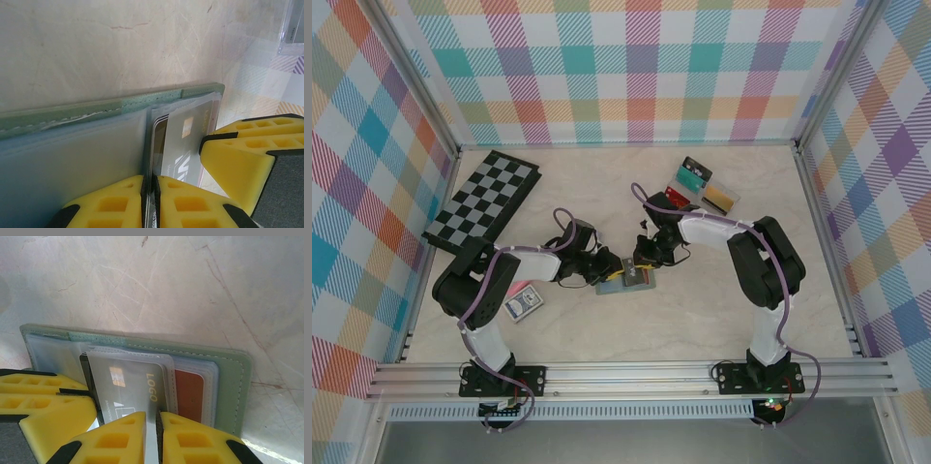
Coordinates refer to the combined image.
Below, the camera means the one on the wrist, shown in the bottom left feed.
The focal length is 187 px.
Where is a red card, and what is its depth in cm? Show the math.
Pixel: (189, 395)
Edge pixels: (177, 396), (202, 396)
Size in pixels = 202 − 177 = 25 px
True size ≈ 1.2 cm
Distance = focal length × true size ÷ size in pixels = 187 × 1.2 ÷ 25 = 9.0 cm
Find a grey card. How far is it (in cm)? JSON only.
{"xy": [131, 383], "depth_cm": 9.5}
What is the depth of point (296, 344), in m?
0.062
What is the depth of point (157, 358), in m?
0.085
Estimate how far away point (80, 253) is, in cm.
9.0
